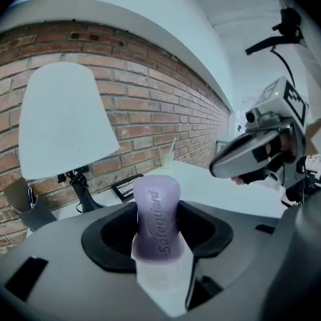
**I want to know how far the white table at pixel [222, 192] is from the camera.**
31.7 cm

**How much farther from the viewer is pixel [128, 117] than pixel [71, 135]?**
25.5 cm

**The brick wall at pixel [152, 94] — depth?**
39.8 cm

